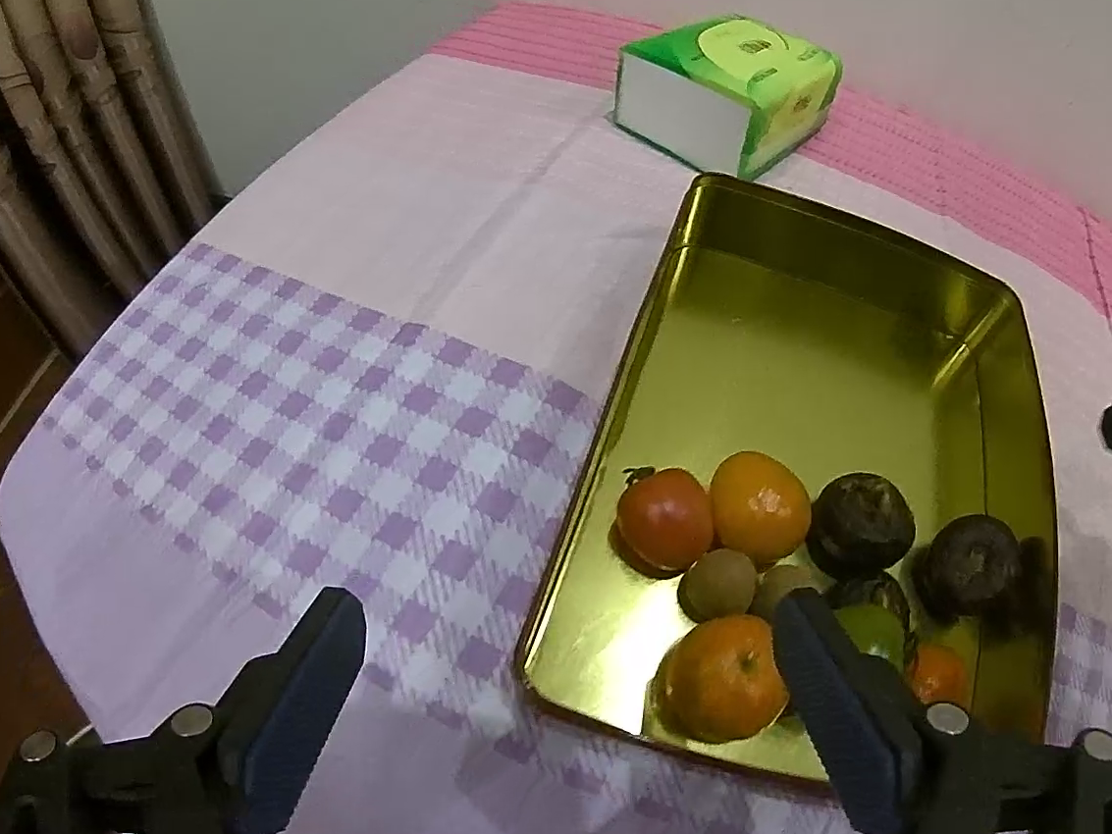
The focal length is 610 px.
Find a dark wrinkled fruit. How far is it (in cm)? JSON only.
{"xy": [864, 525], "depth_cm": 19.9}
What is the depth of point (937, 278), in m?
0.26
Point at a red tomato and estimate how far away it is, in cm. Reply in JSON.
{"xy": [661, 511], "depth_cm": 19.8}
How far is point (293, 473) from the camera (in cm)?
22.8
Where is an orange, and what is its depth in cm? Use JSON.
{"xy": [760, 502], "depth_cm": 19.9}
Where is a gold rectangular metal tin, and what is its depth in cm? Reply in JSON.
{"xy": [809, 335], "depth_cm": 27.3}
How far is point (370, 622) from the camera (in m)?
0.20
